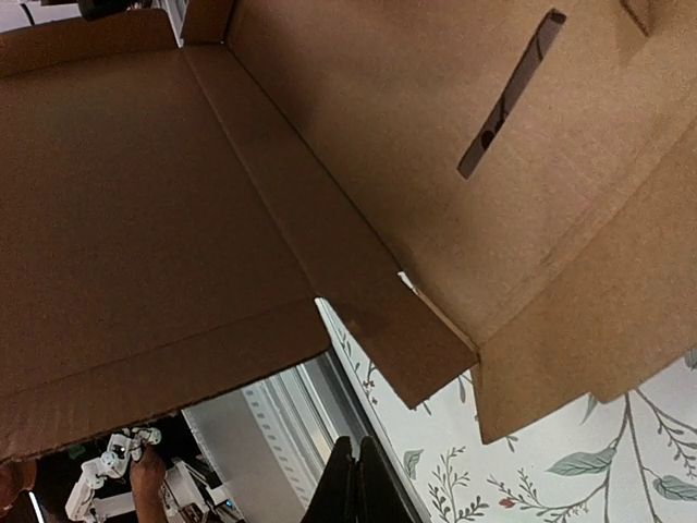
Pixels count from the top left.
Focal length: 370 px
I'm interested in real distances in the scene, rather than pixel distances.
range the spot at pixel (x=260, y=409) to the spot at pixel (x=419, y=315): 9in
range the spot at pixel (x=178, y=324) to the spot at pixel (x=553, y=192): 4in
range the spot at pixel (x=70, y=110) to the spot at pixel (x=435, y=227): 6in
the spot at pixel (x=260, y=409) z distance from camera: 12in
